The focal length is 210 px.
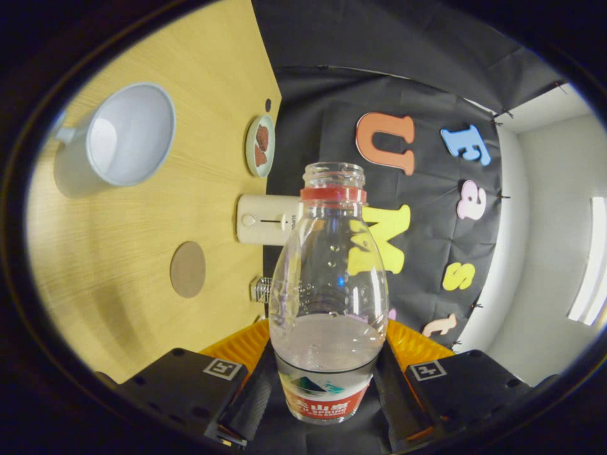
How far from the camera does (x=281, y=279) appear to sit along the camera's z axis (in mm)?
92

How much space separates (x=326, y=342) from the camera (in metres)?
0.076

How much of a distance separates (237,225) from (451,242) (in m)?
1.018

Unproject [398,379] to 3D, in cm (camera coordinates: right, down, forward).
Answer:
(3.7, 7.2, 5.6)

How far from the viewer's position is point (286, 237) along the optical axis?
1.631ft

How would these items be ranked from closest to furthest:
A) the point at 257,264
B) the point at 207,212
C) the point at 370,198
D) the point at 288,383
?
the point at 288,383
the point at 207,212
the point at 257,264
the point at 370,198

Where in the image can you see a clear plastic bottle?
[328, 297]

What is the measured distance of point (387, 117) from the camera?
30.71 inches

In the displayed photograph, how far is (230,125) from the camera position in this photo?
1.257 ft

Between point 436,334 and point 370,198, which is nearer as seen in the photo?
point 370,198

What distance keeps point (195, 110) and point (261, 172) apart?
1.249 ft

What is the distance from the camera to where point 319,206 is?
3.62 inches

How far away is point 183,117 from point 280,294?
0.306m

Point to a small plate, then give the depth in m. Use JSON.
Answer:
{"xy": [260, 145], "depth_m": 0.564}

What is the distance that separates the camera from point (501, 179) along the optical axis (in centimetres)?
85.2

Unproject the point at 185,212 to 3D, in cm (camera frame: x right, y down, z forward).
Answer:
(-18.8, -2.8, 29.1)

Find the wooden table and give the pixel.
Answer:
[126, 253]

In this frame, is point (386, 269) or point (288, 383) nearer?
point (288, 383)

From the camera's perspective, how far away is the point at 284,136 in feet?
2.560

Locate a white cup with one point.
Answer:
(119, 136)

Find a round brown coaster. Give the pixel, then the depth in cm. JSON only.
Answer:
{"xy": [188, 269], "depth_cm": 29.9}

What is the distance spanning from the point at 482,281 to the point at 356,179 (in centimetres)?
149.1
